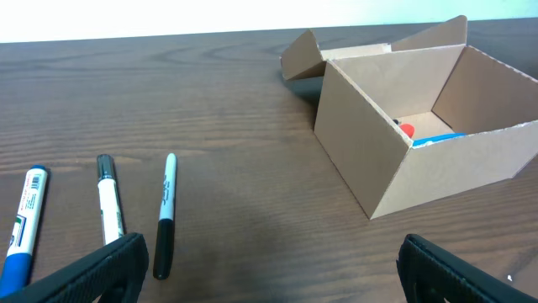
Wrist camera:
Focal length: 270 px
Q: Viewing this image upside down (turned, not mirrored), which side of the white marker at pixel (x=165, y=230) is the blue-capped marker at pixel (x=15, y=273) on, left or right?
A: Right.
Q: If the column index for the blue-capped marker at pixel (x=15, y=273) were accidentally copied from the white marker at pixel (x=165, y=230), would it be too large or too small, with columns numbered left to right?
A: Too large.
